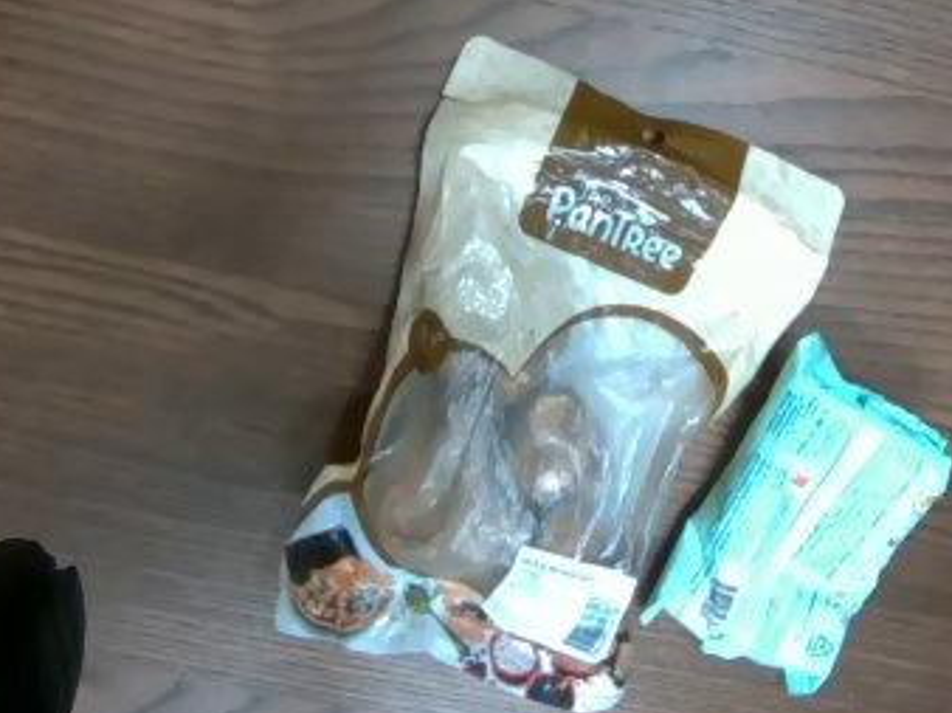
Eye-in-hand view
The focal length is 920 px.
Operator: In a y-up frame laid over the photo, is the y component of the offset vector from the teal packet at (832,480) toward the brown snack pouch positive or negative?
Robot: positive
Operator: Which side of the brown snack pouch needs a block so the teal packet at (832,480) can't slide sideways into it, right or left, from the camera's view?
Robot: right
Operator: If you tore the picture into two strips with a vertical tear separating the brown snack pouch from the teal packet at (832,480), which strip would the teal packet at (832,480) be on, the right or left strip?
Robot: right
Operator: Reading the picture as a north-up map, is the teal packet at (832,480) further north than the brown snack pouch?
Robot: no
